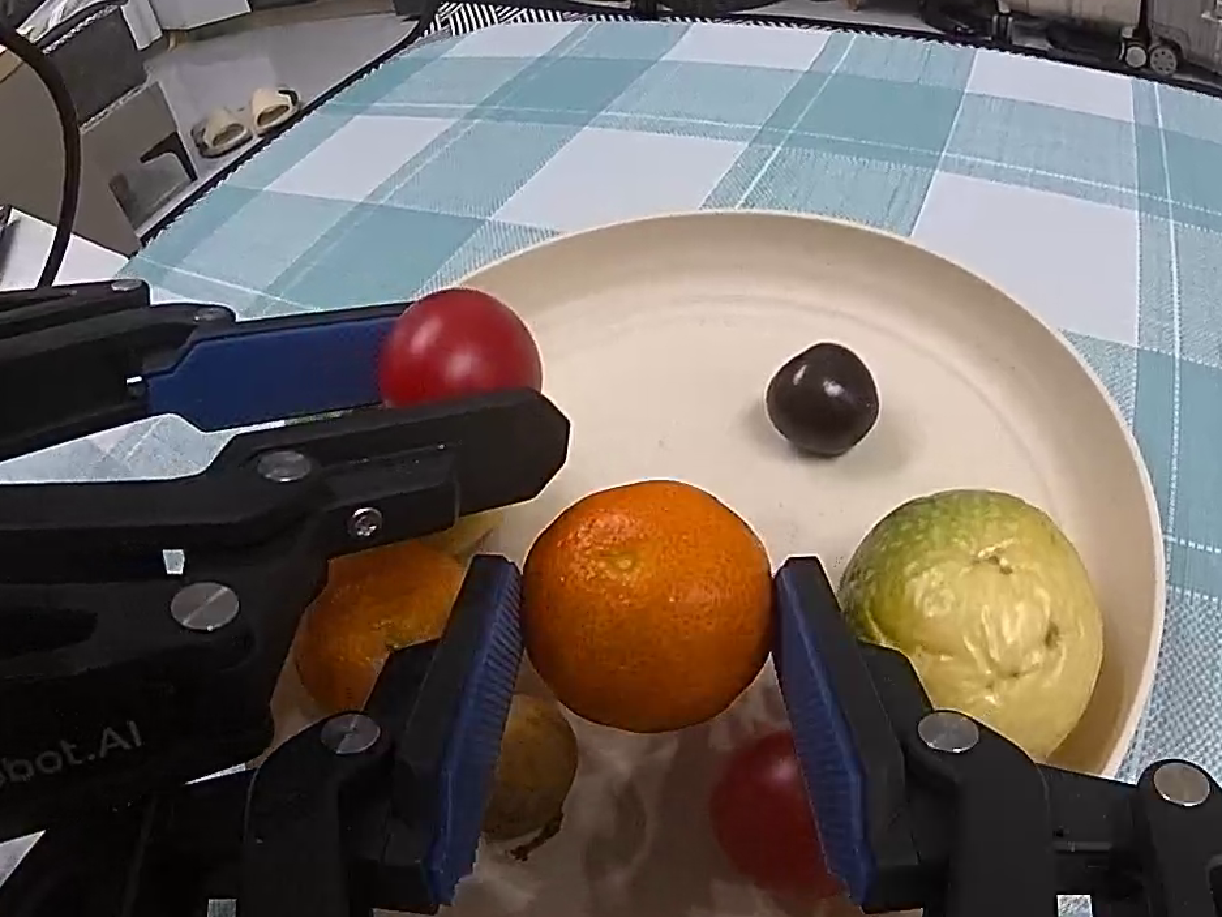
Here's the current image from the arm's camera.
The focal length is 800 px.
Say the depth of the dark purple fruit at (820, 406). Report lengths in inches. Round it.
7 inches

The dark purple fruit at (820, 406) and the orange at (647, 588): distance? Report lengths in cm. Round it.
8 centimeters

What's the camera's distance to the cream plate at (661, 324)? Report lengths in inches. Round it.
9 inches

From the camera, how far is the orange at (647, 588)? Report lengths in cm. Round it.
11 centimeters

